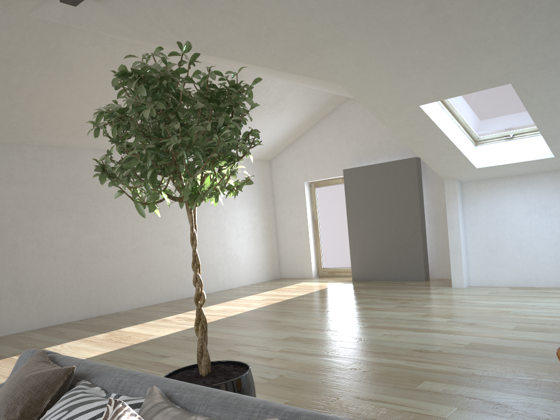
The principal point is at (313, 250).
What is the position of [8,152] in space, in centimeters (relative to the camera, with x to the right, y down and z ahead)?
(-446, -143, 710)

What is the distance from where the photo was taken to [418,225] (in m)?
8.79

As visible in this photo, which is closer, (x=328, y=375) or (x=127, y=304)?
(x=328, y=375)

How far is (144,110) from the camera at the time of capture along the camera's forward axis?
183cm

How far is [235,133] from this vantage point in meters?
1.96

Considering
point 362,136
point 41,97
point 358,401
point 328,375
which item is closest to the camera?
point 358,401

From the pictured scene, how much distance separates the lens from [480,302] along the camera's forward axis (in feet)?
20.7

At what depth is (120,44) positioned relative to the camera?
6.08 meters

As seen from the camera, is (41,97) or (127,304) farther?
(127,304)

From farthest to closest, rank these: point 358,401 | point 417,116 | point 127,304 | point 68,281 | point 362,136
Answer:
point 362,136 → point 127,304 → point 68,281 → point 417,116 → point 358,401

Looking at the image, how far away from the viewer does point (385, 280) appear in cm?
932

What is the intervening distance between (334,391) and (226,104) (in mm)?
2196

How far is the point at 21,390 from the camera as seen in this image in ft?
6.38

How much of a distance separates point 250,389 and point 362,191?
757cm

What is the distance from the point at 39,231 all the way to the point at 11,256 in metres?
0.55

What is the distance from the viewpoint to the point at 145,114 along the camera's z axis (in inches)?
70.5

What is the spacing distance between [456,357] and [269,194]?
26.0 feet

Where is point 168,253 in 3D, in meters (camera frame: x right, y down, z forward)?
(-2.73, 0.06, 9.14)

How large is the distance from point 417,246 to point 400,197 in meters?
0.96

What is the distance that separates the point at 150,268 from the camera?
883 centimetres

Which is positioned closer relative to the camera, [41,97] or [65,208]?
[41,97]

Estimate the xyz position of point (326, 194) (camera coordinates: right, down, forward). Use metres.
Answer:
(0.29, -1.22, 10.68)

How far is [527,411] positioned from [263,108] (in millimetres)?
7372
